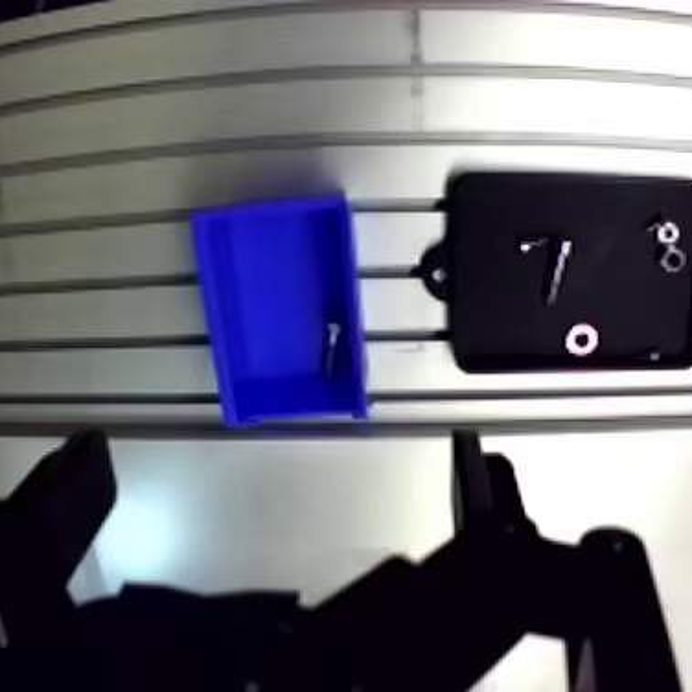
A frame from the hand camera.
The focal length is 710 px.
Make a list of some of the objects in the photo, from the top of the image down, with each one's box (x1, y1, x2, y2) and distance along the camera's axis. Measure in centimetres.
- blue plastic bin: [193, 197, 368, 427], 52.9 cm
- metal nut: [655, 221, 681, 245], 50.9 cm
- metal nut: [659, 245, 688, 274], 51.4 cm
- metal nut: [565, 322, 600, 357], 53.9 cm

